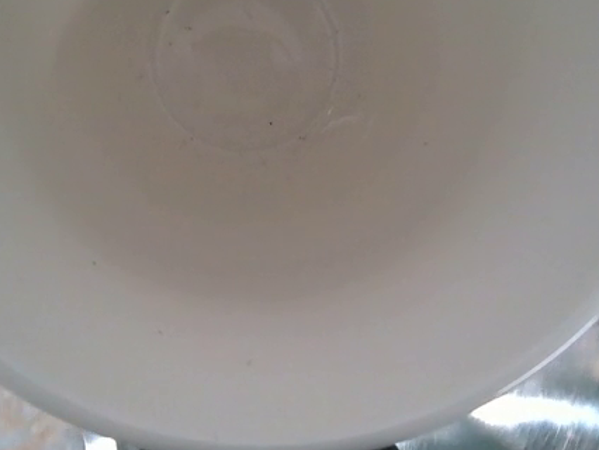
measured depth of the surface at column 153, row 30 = 133 mm
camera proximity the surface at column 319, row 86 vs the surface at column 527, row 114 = The surface at column 527, row 114
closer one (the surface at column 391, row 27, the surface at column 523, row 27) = The surface at column 523, row 27
